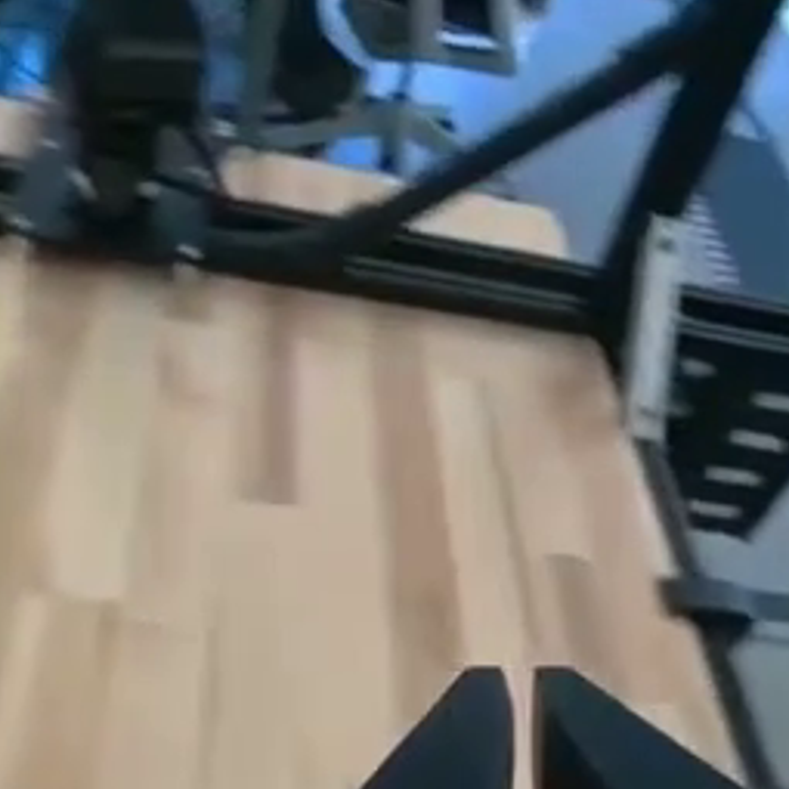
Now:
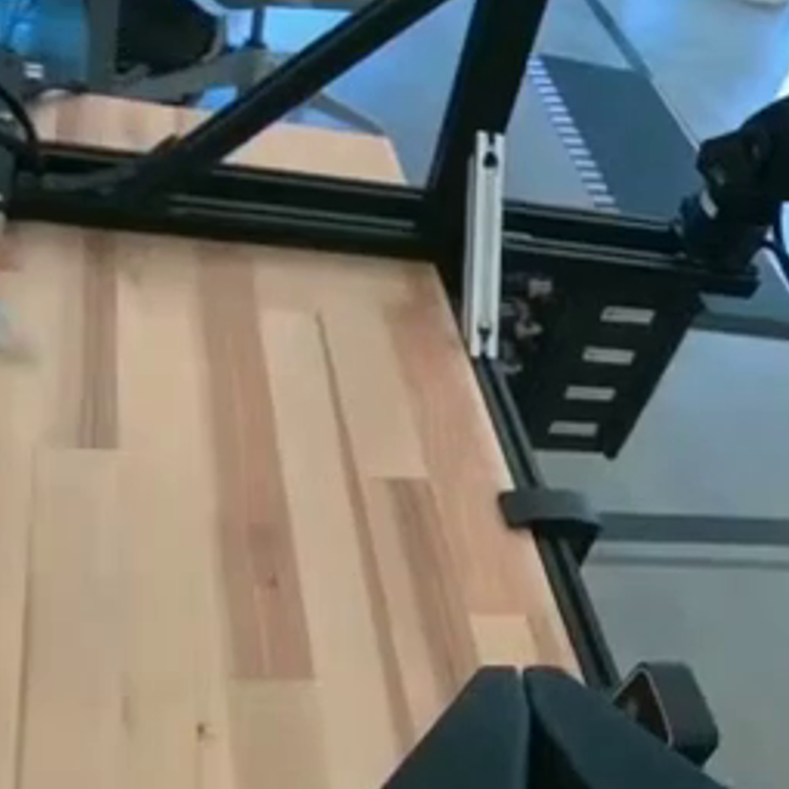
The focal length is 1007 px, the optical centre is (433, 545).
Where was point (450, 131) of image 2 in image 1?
[627, 212]
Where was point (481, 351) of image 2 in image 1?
[643, 431]
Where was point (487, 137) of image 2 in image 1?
[661, 221]
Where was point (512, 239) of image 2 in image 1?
[678, 322]
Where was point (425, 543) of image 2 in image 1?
[587, 623]
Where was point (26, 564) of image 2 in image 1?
[210, 613]
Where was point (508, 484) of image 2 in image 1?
[669, 570]
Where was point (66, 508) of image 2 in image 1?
[248, 561]
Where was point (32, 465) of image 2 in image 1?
[217, 515]
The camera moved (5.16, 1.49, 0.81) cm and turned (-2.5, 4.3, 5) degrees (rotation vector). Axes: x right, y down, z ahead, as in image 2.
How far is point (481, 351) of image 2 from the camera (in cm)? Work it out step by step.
Match in image 1: (643, 431)
Lens distortion: small
Corrected for the turn = (643, 431) rotated by (2.5, -4.3, -5) degrees = (554, 373)
Shift in x = 554 - 481 = 73 px
Pixels from centre = 554 - 433 = 121 px
Depth = (focal length × move right - pixels from centre × move ahead) / shift = (1007 × 5.16 - 121 × 0.81) / 73 = (5196.12 - 98.01) / 73 = 5098.11 / 73 = 69.8 cm
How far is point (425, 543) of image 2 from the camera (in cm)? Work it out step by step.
Match in image 1: (587, 623)
Lens distortion: small
Corrected for the turn = (587, 623) rotated by (2.5, -4.3, -5) degrees = (514, 568)
Shift in x = 514 - 425 = 89 px
Pixels from centre = 514 - 433 = 81 px
Depth = (focal length × move right - pixels from centre × move ahead) / shift = (1007 × 5.16 - 81 × 0.81) / 89 = (5196.12 - 65.61) / 89 = 5130.51 / 89 = 57.6 cm
